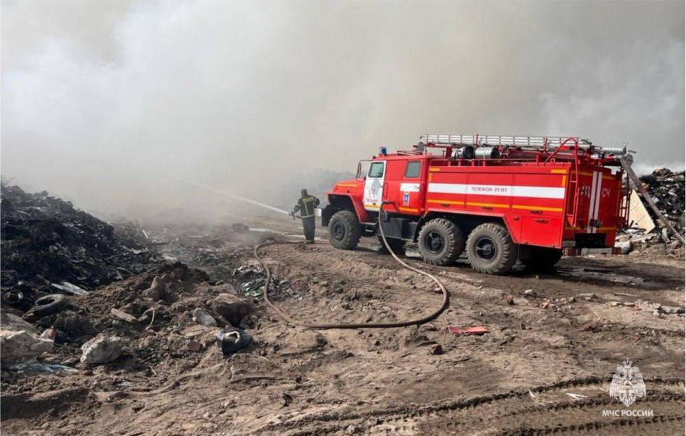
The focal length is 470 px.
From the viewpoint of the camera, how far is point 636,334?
541cm

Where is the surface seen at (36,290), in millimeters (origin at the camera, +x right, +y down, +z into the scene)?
(-4108, 964, 6250)

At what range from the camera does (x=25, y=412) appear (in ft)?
12.1

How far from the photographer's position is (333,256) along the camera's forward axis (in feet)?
33.7

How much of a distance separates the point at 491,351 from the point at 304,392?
6.83 feet

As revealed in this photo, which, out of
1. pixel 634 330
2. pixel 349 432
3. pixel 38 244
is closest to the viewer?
pixel 349 432

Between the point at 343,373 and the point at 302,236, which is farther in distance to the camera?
the point at 302,236

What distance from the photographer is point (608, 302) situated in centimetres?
673

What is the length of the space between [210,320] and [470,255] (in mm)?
5136

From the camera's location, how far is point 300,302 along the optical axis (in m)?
7.14

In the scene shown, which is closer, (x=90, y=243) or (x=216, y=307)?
(x=216, y=307)

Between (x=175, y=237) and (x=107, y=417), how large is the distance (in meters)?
9.99

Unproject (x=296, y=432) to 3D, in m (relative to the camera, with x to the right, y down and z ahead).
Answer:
(-0.33, 1.51, 3.30)

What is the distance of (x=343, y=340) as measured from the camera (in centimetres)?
545

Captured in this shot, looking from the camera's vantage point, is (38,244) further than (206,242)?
No

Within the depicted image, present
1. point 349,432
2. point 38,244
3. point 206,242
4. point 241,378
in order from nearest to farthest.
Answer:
1. point 349,432
2. point 241,378
3. point 38,244
4. point 206,242

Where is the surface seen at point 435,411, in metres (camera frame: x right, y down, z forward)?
(0.72, 1.49, 3.61)

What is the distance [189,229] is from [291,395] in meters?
11.7

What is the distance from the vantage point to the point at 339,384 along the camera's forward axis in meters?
4.27

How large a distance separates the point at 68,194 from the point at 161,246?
13.1 metres

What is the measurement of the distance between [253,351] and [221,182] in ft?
79.5

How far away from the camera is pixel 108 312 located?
5672mm

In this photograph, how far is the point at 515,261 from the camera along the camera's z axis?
839 cm
